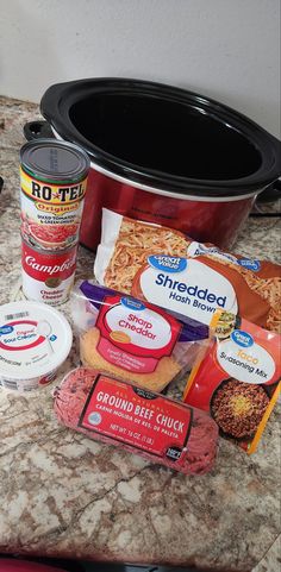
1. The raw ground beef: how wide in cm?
6.1 cm
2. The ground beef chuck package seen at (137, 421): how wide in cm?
5.9 cm
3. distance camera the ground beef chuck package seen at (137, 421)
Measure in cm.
63.2 cm
